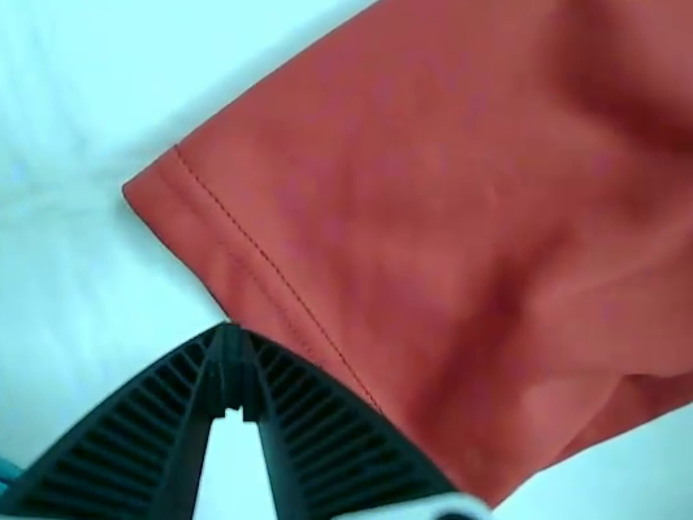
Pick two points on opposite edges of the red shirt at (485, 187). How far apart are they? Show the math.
Physical size: about 15.0 cm
Edge pixels: (367, 10), (642, 423)
Size in the image = sqrt((642 - 367)^2 + (423 - 10)^2) = 496 px
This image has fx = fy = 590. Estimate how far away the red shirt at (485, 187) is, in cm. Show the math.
Distance = focal length * physical size / size in the image = 590 * 15.0 / 496 = 17.8 cm
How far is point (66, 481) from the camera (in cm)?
8.4
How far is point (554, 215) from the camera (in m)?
0.165
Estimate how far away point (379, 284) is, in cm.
17.4
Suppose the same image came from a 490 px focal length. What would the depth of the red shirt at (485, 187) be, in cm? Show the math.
Distance = focal length * physical size / size in the image = 490 * 15.0 / 496 = 14.8 cm
